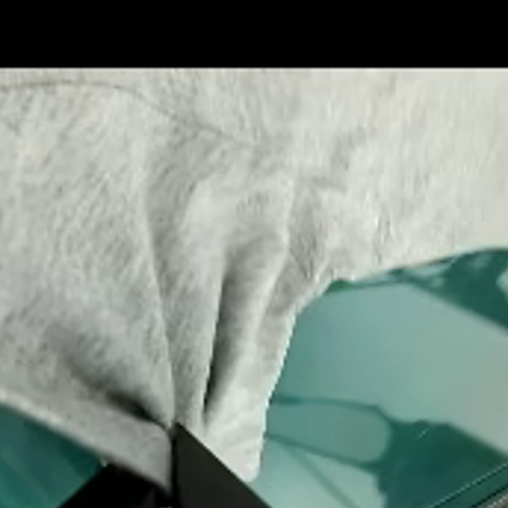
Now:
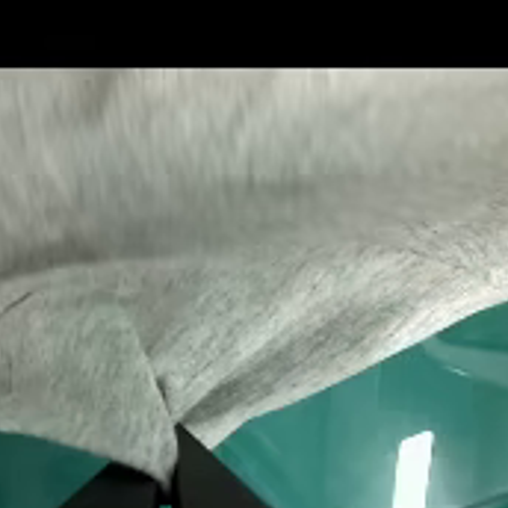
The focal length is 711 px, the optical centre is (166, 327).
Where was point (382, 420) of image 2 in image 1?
out of view
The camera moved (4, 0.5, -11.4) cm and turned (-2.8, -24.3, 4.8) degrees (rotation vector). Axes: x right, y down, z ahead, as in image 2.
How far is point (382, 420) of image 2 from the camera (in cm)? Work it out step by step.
In image 1: out of view, so can't triangulate
Estimated depth ≈ 37.7 cm
